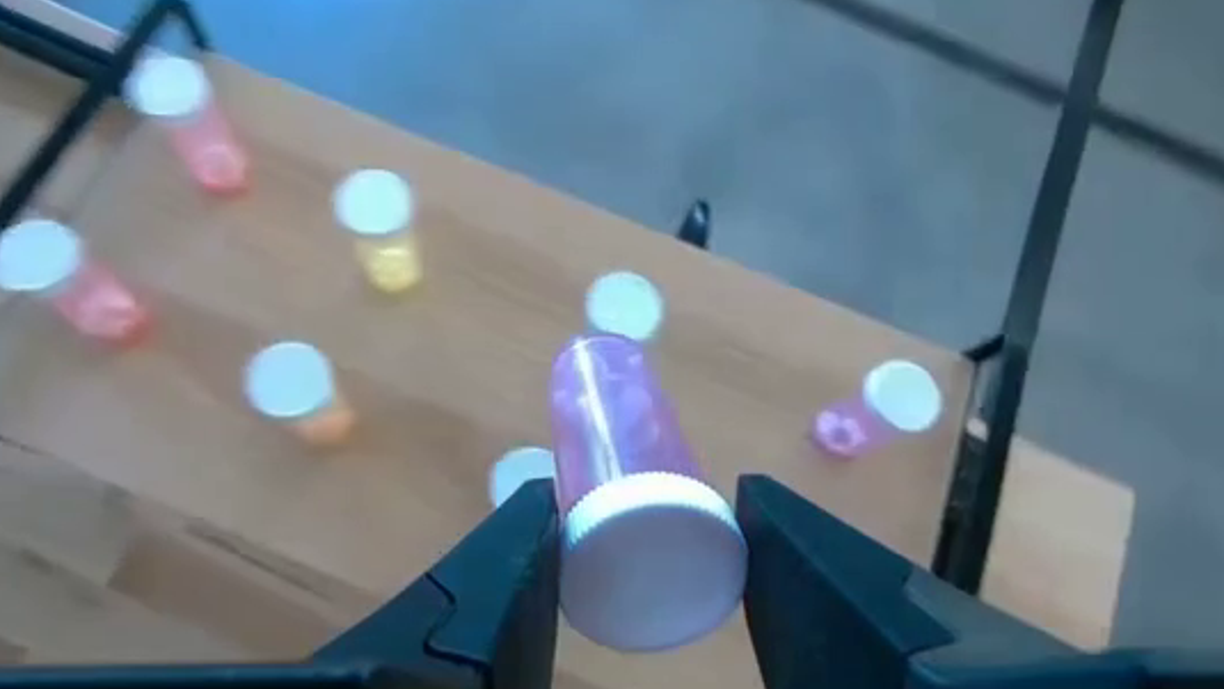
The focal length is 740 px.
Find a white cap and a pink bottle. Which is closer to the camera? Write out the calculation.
White cap: pixel (653, 564), depth ≈ 9.4 cm
Pink bottle: pixel (170, 92), depth ≈ 27.6 cm
Compare the depths: 9.4 < 27.6
Answer: white cap
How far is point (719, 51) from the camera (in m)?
1.612
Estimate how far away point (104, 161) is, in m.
0.333
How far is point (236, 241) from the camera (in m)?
0.329
